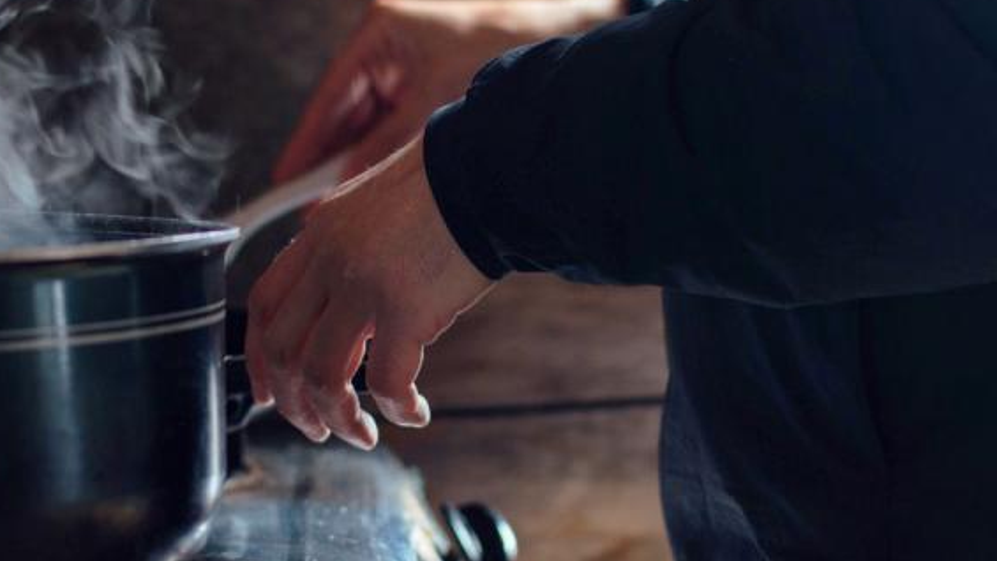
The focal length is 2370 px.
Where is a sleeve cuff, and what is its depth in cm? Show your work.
Pixel: (457, 186)
Opposite edges: (438, 110), (487, 277)
Span in the image = sqrt((487 - 438)**2 + (277 - 110)**2) = 174 px
Actual span ~ 7.4 cm
Distance = focal length * actual span / span in the image = 2370 * 7.4 / 174 = 100.8 cm
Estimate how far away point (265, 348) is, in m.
1.06
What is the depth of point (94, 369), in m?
0.95
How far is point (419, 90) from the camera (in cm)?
141.3
